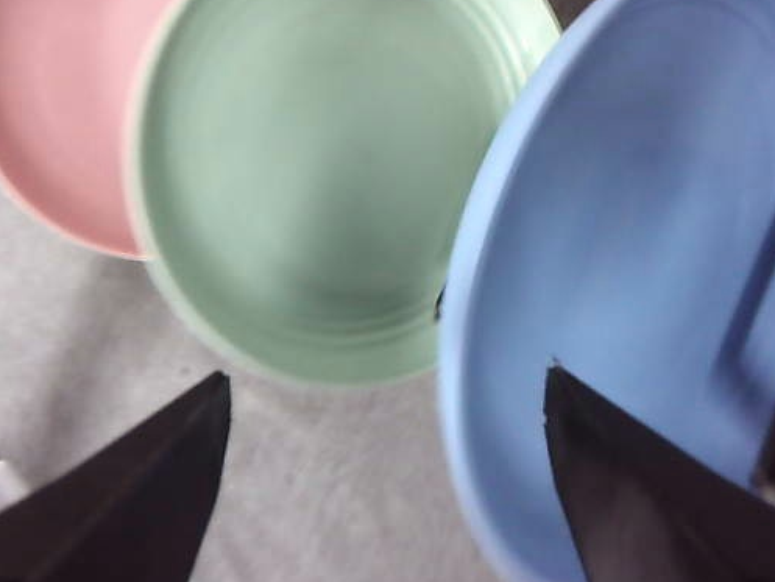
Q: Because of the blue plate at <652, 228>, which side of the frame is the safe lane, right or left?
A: left
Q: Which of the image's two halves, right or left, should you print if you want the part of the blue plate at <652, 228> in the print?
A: right
